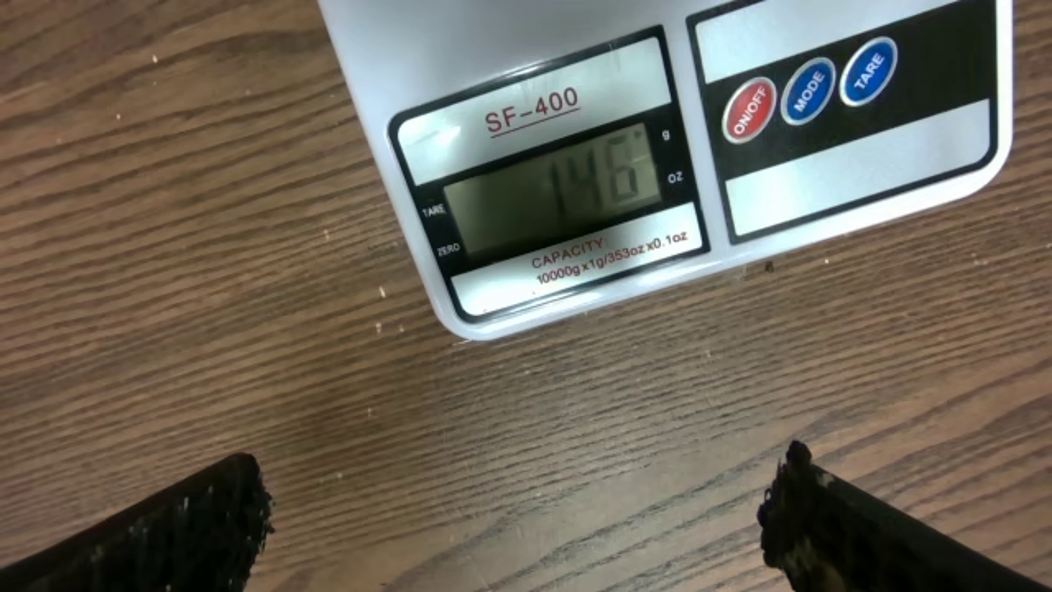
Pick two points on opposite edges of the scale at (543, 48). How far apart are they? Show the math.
Actual size ≈ 15.5 cm
Edges: (380, 170), (1000, 170)
Size in pixels = 1000 − 380 = 620 px
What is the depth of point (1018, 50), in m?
0.142
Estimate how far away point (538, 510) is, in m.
0.171
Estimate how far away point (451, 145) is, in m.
0.129
